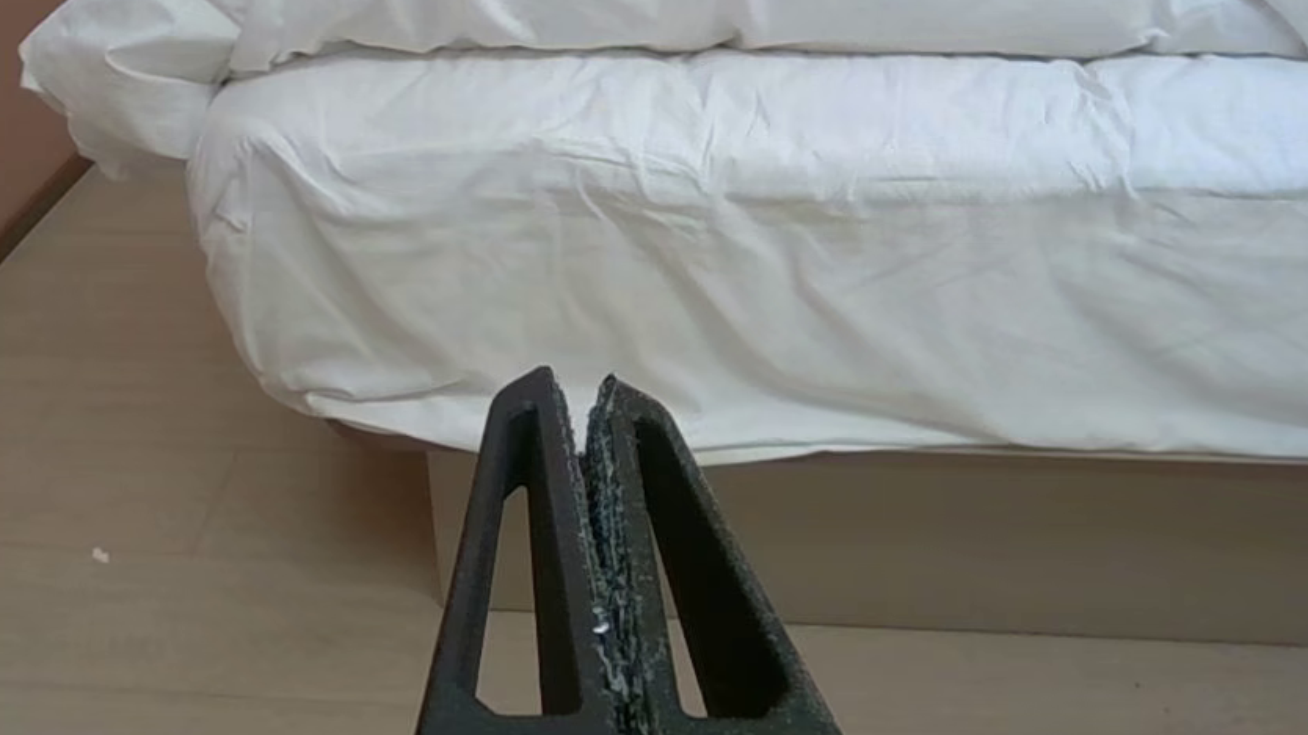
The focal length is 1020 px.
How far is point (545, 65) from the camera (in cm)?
78.5
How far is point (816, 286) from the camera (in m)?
0.763
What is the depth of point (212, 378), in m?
1.438
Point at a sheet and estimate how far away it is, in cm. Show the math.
Position in the image: (1158, 256)
Opposite edges: (848, 448), (850, 56)
Size in the image = √((850 − 848)² + (448 − 56)²) = 392 px
Real size ≈ 30.1 cm
Distance = focal length × real size ÷ size in the image = 1020 × 30.1 ÷ 392 = 78.3 cm
